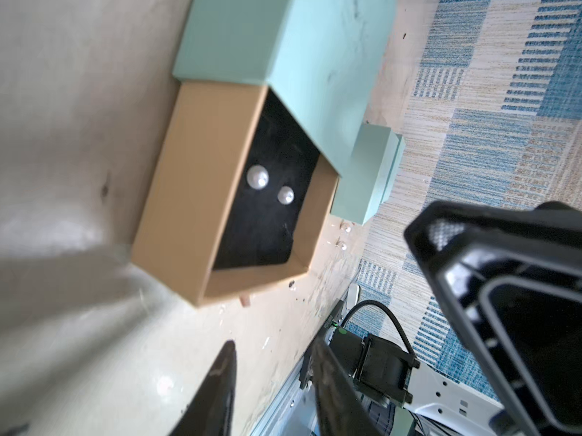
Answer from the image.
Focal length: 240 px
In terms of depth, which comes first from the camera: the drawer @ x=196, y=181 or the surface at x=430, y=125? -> the drawer @ x=196, y=181
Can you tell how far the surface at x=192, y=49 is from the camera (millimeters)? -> 65 mm
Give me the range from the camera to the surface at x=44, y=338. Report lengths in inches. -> 2.3 in
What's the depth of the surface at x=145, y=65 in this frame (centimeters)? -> 6.2 cm
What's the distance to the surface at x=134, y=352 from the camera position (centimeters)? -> 8.6 cm
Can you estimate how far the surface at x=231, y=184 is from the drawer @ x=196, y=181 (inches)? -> 0.4 in
